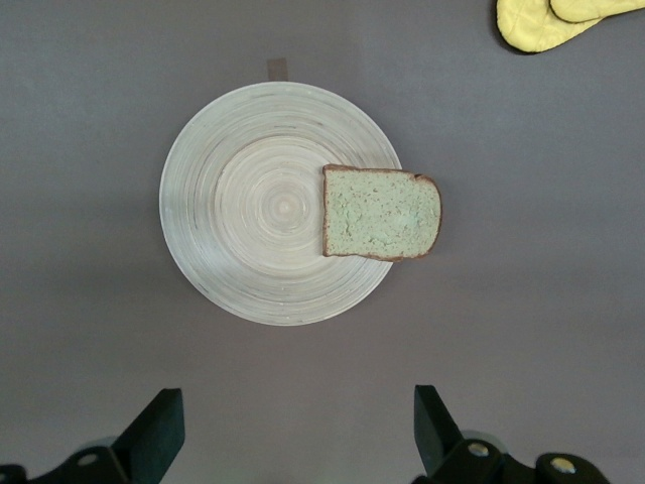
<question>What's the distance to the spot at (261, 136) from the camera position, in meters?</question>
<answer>Approx. 0.477 m.</answer>
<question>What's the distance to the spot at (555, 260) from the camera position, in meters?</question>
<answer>Approx. 0.550 m.</answer>
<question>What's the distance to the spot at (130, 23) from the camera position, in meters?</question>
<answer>Approx. 0.453 m.</answer>
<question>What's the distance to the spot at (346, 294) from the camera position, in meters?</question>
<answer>Approx. 0.515 m.</answer>
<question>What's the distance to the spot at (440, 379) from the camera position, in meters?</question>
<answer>Approx. 0.590 m.</answer>
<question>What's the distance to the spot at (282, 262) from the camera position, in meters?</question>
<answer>Approx. 0.523 m.</answer>
